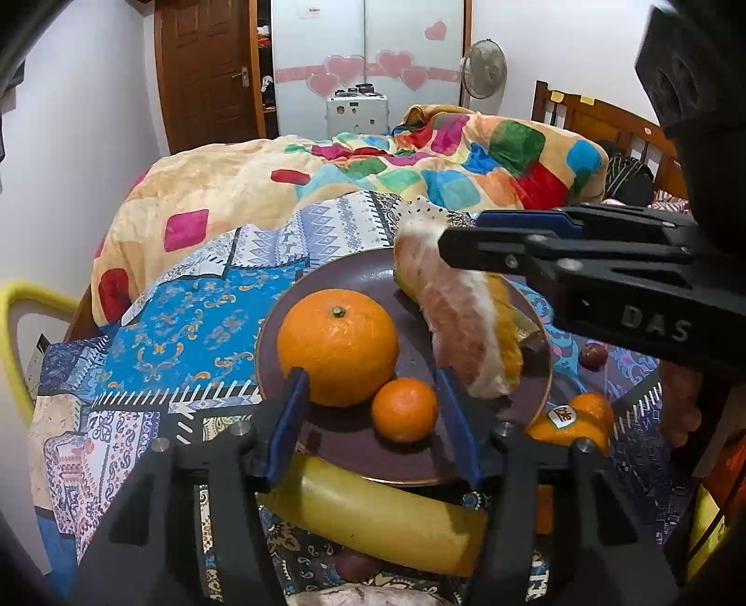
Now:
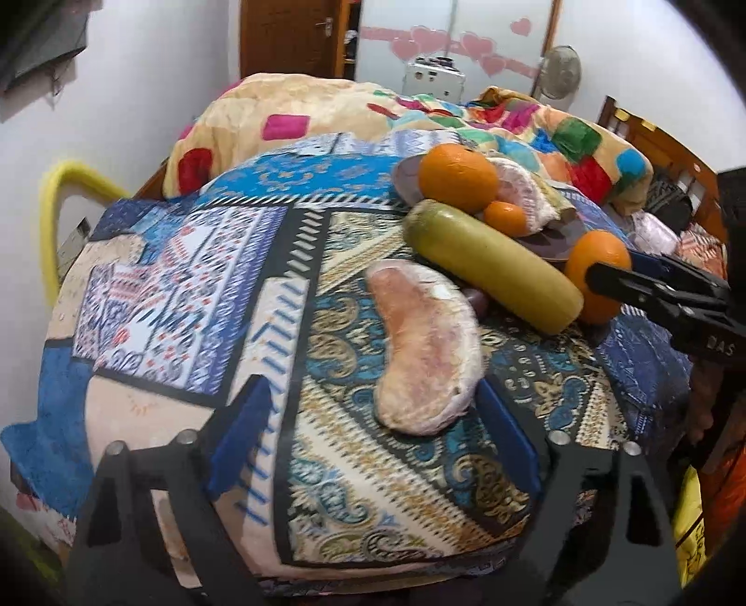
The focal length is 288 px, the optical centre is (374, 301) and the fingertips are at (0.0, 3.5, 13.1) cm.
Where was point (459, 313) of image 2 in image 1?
out of view
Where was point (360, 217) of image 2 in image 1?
[229, 427]
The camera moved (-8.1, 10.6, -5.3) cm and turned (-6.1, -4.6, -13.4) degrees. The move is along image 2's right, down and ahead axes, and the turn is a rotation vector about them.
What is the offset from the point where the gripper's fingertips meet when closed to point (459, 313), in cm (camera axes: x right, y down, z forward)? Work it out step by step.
Match in image 1: out of view, so can't triangulate
Depth by eye ≈ 12.1 cm
Right of the camera = (x - centre x) * depth / focal length = (459 - 374) * 12.1 / 288 = 3.6 cm
Down from the camera = (y - centre y) * depth / focal length = (313 - 301) * 12.1 / 288 = 0.5 cm
From the fingertips = (right, down, depth) - fingertips = (3.6, 0.5, 12.1) - (0.0, 3.5, 13.1) = (3.6, -3.0, -1.0) cm
Between the fingers? no
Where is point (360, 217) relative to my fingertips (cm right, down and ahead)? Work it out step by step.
Match in image 1: (229, 427)
Lens distortion: too large to triangulate
Depth by eye ≈ 21.8 cm
Right of the camera = (x - centre x) * depth / focal length = (360 - 374) * 21.8 / 288 = -1.1 cm
Down from the camera = (y - centre y) * depth / focal length = (217 - 301) * 21.8 / 288 = -6.4 cm
From the fingertips = (right, down, depth) - fingertips = (-1.1, -6.4, 21.8) - (0.0, 3.5, 13.1) = (-1.1, -9.9, 8.7) cm
Between the fingers? no
